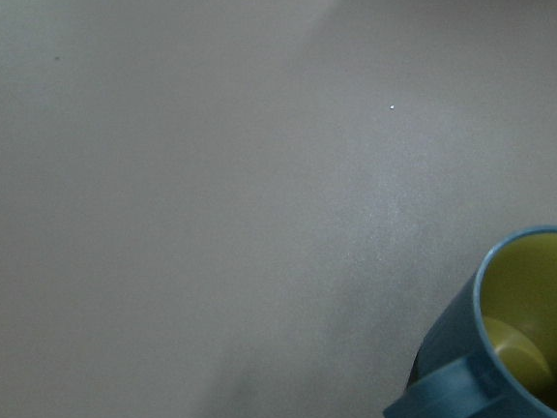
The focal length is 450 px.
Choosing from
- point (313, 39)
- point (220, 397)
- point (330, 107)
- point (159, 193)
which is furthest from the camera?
point (313, 39)

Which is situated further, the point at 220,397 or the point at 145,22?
the point at 145,22

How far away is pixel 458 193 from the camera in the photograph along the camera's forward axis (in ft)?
1.047

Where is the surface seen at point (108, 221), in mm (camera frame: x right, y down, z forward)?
(-115, 8, 302)

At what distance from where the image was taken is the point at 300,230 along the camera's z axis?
0.300m

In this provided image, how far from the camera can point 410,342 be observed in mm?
261

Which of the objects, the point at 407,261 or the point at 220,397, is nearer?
the point at 220,397

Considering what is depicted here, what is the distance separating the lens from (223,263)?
286 mm

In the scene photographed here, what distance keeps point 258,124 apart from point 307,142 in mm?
42

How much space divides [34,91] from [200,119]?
0.146m

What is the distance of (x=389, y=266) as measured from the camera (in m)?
0.287

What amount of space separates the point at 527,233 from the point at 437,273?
91mm

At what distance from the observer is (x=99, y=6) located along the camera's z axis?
1.436ft

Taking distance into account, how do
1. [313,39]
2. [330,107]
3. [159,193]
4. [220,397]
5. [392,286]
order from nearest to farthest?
[220,397] → [392,286] → [159,193] → [330,107] → [313,39]

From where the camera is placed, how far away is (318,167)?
0.330 meters

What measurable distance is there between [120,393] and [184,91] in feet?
0.779

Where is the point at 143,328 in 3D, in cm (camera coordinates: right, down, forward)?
(-7.9, 7.0, 26.2)

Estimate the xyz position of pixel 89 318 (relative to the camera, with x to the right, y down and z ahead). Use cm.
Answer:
(-11.2, 6.5, 26.5)

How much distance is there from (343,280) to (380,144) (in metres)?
0.118

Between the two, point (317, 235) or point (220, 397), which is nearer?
point (220, 397)

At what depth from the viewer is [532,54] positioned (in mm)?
403

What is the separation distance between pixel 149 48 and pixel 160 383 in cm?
29.3

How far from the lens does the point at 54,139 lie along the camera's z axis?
0.342m
